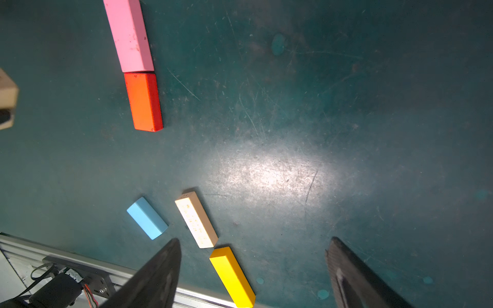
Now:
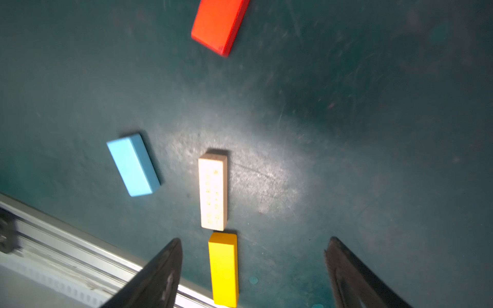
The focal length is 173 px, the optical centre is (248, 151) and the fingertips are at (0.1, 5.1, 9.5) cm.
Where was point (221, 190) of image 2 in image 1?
[197, 217]
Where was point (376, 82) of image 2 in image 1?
[256, 99]
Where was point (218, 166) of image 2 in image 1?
[187, 201]
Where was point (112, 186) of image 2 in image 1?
[144, 236]
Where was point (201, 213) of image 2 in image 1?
[194, 238]
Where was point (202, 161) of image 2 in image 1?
[177, 202]
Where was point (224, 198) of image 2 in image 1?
[205, 222]
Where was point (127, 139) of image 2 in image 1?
[134, 203]
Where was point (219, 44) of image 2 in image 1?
[150, 127]
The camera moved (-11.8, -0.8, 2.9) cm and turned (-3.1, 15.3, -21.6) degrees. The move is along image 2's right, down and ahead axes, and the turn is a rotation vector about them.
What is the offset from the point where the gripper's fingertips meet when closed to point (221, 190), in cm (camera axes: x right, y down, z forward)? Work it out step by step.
Match in image 1: (197, 217)
Lens distortion: small
With the camera's turn undone = (197, 217) rotated by (3.1, -15.3, 21.6) degrees = (120, 180)
Parallax in x = 120 − 221 = -101 px
Pixels from centre = 120 − 248 = -128 px
Depth = (focal length × move right − pixels from centre × move ahead) / parallax = (173 × (-11.8) − (-128) × 2.9) / (-101) = (-2041.4 − (-371.2)) / (-101) = -1670.2 / (-101) = 16.5 cm
Right of the camera ≈ -2.6 cm
Down from the camera ≈ 3.4 cm
From the fingertips = (right, down, depth) − fingertips = (-2.6, 3.4, 16.5) − (0.1, 5.1, 9.5) = (-2.7, -1.7, 7.0) cm
Between the fingers? no
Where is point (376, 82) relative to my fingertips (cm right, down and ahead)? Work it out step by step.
Match in image 1: (256, 99)
Lens distortion: small
With the camera's turn undone = (256, 99) rotated by (3.1, -15.3, 21.6) degrees = (231, 86)
Parallax in x = 231 − 376 = -145 px
Pixels from centre = 231 − 248 = -17 px
Depth = (focal length × move right − pixels from centre × move ahead) / parallax = (173 × (-11.8) − (-17) × 2.9) / (-145) = (-2041.4 − (-49.3)) / (-145) = -1992.1 / (-145) = 13.7 cm
Right of the camera ≈ 10.1 cm
Down from the camera ≈ -5.1 cm
From the fingertips = (right, down, depth) − fingertips = (10.1, -5.1, 13.7) − (0.1, 5.1, 9.5) = (10.0, -10.2, 4.2) cm
Between the fingers? no
